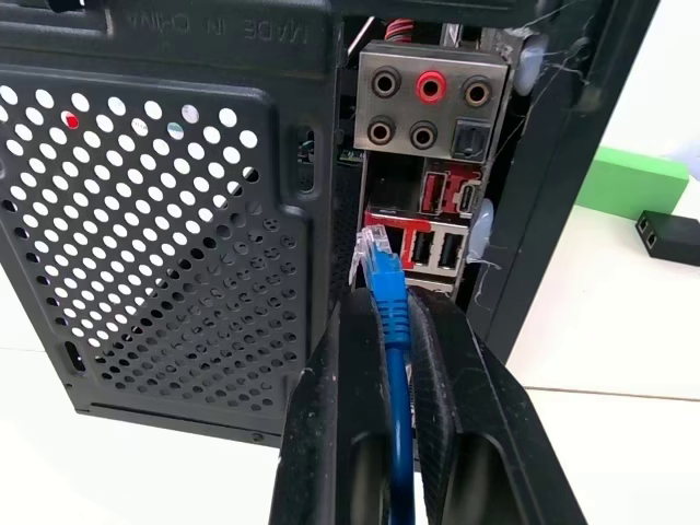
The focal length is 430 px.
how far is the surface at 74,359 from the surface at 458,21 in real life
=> That's roughly 18.3 cm.
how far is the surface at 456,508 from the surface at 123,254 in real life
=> That's roughly 12.4 cm.
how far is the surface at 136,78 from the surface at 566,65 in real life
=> That's roughly 9.8 cm.
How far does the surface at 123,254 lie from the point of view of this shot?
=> Looks like 14.0 cm.
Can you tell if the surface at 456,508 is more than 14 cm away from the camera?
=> no
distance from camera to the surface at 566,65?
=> 8.9 cm or so.
